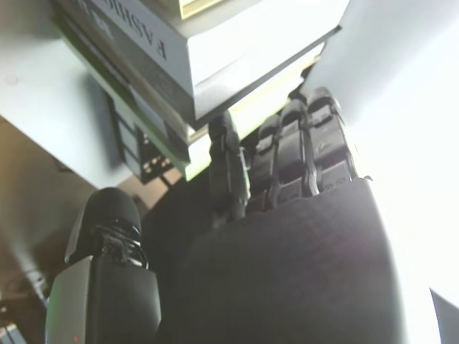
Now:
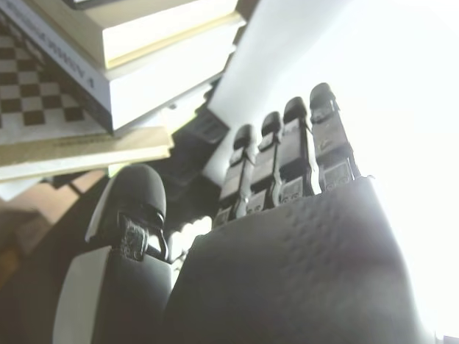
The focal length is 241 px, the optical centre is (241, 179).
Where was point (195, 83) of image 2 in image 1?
[300, 49]
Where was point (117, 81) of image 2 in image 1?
[197, 38]
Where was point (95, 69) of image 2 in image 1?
[165, 22]
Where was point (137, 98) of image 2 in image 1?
[226, 72]
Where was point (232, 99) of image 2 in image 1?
[332, 77]
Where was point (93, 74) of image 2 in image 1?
[163, 33]
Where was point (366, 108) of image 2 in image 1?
out of view
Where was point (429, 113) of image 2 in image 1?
out of view
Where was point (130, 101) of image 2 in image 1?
[216, 75]
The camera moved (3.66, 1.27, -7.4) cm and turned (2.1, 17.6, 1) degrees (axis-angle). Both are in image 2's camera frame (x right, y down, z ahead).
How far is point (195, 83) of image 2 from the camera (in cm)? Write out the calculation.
In image 1: (300, 49)
Lens distortion: small
With the camera's turn undone = (300, 49) rotated by (-2.1, -17.6, -1) degrees = (222, 63)
Parallax in x = 222 − 195 = 27 px
Pixels from centre = 222 − 241 = -19 px
Depth = (focal length × move right − pixels from centre × move ahead) / parallax = (241 × 3.66 − (-19) × (-7.4)) / 27 = (882.06 − 140.6) / 27 = 741.46 / 27 = 27.5 cm
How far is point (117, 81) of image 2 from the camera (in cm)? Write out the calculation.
In image 1: (197, 38)
Lens distortion: small
With the camera's turn undone = (197, 38) rotated by (-2.1, -17.6, -1) degrees = (112, 36)
Parallax in y = 36 − 81 = -45 px
Pixels from centre = 36 − 179 = -143 px
Depth = (focal length × move down − pixels from centre × move ahead) / parallax = (241 × 1.27 − (-143) × (-7.4)) / (-45) = (306.07 − 1058.2) / (-45) = -752.13 / (-45) = 16.7 cm
